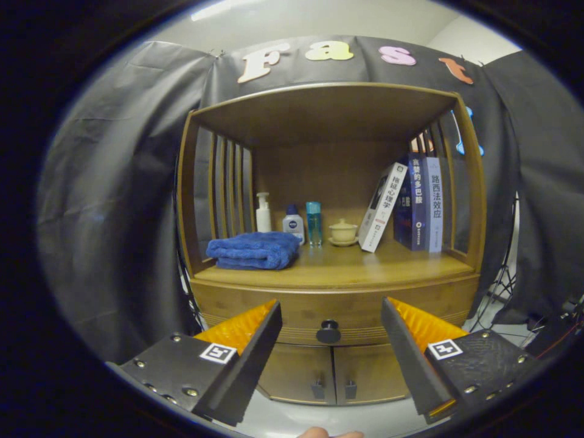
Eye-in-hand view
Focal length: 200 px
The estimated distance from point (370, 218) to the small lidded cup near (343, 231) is 8 centimeters.
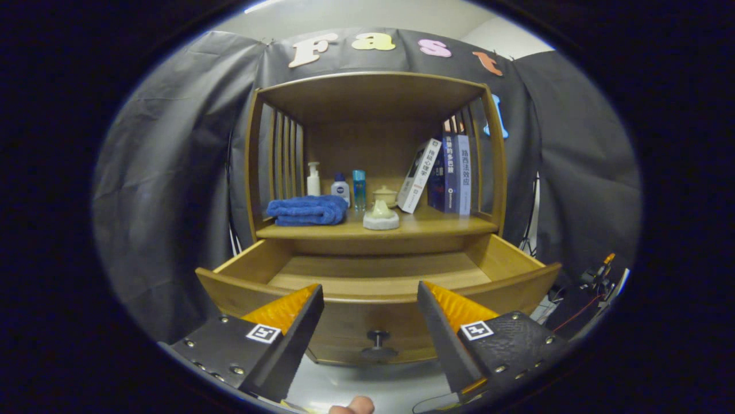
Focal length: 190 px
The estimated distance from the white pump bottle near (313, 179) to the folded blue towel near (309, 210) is 25 centimeters.
